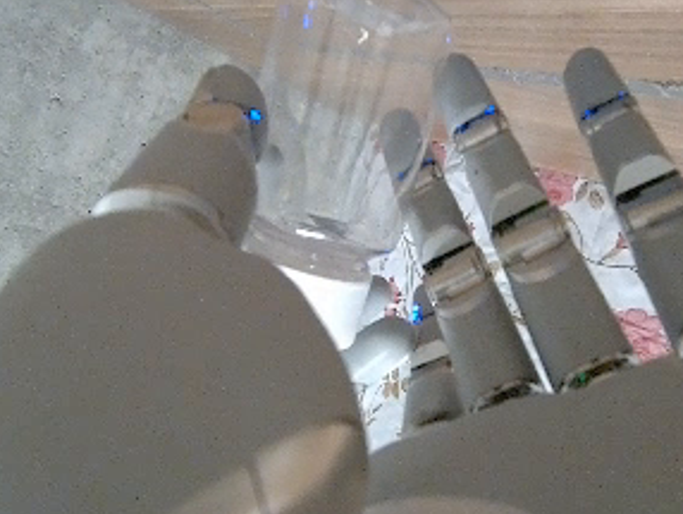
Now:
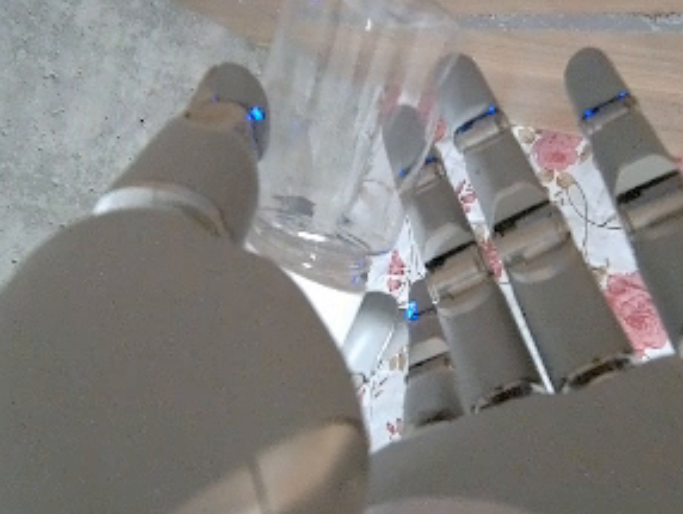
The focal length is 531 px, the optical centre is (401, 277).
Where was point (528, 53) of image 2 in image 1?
[538, 104]
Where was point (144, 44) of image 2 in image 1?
[149, 70]
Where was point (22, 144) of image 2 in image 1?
[23, 165]
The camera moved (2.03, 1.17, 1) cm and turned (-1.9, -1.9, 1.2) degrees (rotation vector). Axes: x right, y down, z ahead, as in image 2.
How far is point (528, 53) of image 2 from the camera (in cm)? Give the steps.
Match in image 1: (538, 104)
Lens distortion: small, but non-square pixels can throw off triangulation
Estimated depth ~ 36.4 cm
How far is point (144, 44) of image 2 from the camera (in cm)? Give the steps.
Match in image 1: (149, 70)
Lens distortion: small, but non-square pixels can throw off triangulation
Estimated depth ~ 69.4 cm
